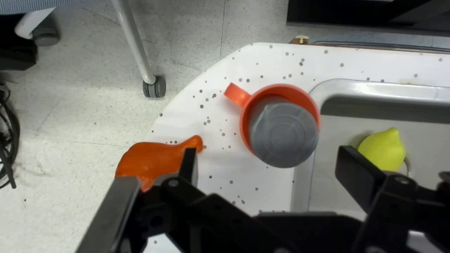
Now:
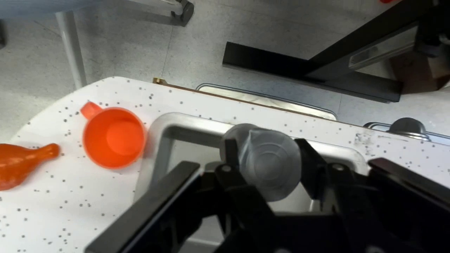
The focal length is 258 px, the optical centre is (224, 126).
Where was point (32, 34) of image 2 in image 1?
[83, 22]
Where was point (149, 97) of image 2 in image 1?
[300, 64]
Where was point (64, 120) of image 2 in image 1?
[201, 106]
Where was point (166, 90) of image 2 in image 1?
[320, 51]
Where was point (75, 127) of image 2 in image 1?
[214, 112]
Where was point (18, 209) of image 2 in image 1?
hidden
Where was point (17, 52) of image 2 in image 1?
[72, 44]
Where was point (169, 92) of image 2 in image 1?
[324, 53]
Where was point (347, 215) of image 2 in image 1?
on the gripper
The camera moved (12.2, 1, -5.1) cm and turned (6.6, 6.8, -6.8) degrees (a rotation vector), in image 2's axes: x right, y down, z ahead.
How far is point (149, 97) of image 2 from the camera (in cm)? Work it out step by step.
Match in image 1: (300, 64)
Lens distortion: small
Without the rotation = (300, 64) rotated by (-6.6, -6.8, 6.8) degrees = (271, 103)
Disparity in x = 271 - 149 = 122 px
Pixels from centre = 271 - 224 = 47 px
Depth = (focal length · move right - pixels from centre · move ahead) / disparity = (258 · 12.2 - 47 · (-5.1)) / 122 = (3147.6 - (-239.7)) / 122 = 3387.3 / 122 = 27.8 cm
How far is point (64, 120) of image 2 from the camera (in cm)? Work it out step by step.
Match in image 1: (201, 106)
Lens distortion: small
Without the rotation = (201, 106) rotated by (-6.6, -6.8, 6.8) degrees = (171, 131)
Disparity in x = 171 - 64 = 107 px
Pixels from centre = 171 - 224 = -53 px
Depth = (focal length · move right - pixels from centre · move ahead) / disparity = (258 · 12.2 - (-53) · (-5.1)) / 107 = (3147.6 - 270.3) / 107 = 2877.3 / 107 = 26.9 cm
